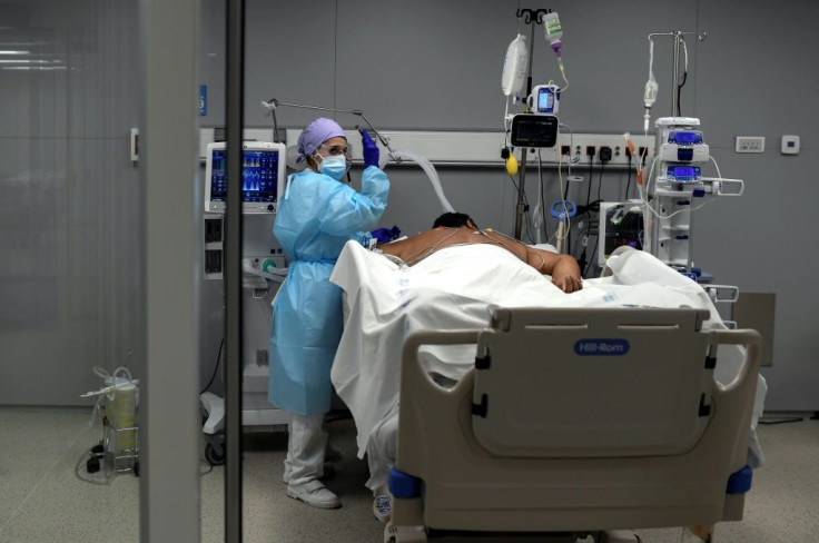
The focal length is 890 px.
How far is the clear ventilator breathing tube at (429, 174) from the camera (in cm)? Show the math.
Opposite edges: (384, 158), (455, 210)
True size ~ 40.2 cm
Size in the image = sqrt((455 - 384)**2 + (210 - 158)**2) = 88 px
Distance from the camera = focal length * true size / size in the image = 890 * 40.2 / 88 = 406.6 cm
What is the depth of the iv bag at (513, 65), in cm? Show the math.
Opposite edges: (520, 34), (511, 96)
True size ~ 26.8 cm
Size in the image = sqrt((520 - 511)**2 + (96 - 34)**2) = 63 px
Distance from the camera = focal length * true size / size in the image = 890 * 26.8 / 63 = 378.6 cm
